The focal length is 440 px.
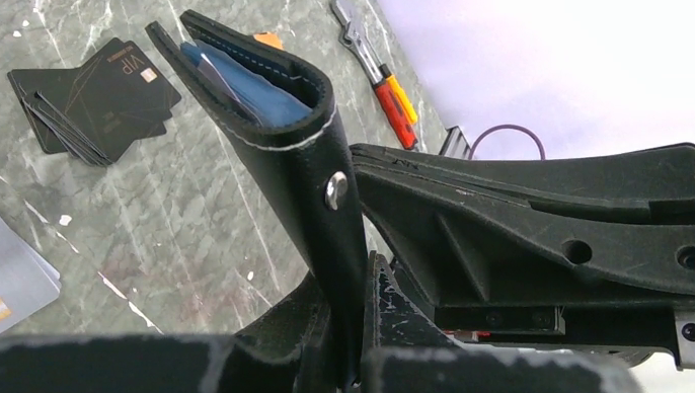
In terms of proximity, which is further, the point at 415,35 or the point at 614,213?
the point at 415,35

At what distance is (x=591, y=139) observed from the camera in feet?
2.45

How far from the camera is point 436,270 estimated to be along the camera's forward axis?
0.16m

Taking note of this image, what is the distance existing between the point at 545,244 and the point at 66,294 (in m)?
0.27

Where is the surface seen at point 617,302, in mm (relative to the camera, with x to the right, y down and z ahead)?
(89, 35, 136)

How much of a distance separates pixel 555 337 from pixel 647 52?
0.67 m

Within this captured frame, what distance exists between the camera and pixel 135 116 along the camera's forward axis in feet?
1.07

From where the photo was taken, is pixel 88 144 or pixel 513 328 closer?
pixel 513 328

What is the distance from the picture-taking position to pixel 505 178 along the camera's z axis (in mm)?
142

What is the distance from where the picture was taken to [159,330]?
30.5cm

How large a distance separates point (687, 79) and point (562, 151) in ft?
0.71

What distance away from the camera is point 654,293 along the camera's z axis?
13.0cm

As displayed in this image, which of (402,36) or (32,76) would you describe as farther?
(402,36)

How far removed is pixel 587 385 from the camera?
0.03 metres

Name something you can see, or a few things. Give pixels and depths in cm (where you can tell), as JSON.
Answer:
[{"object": "holder", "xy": [298, 116]}, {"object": "silver snap", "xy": [334, 189], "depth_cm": 7.4}]

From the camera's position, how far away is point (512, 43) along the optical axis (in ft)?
2.32

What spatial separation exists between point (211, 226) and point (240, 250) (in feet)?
0.11

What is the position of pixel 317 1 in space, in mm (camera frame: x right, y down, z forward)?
(-37, -251, 574)
